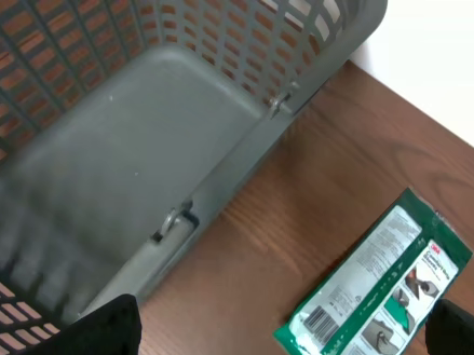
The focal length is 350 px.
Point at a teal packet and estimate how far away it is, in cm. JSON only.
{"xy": [346, 335], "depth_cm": 42.4}
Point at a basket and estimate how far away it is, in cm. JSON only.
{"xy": [166, 85], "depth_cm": 50.5}
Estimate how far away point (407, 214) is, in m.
0.521
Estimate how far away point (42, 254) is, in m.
0.409
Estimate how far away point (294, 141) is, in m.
0.532
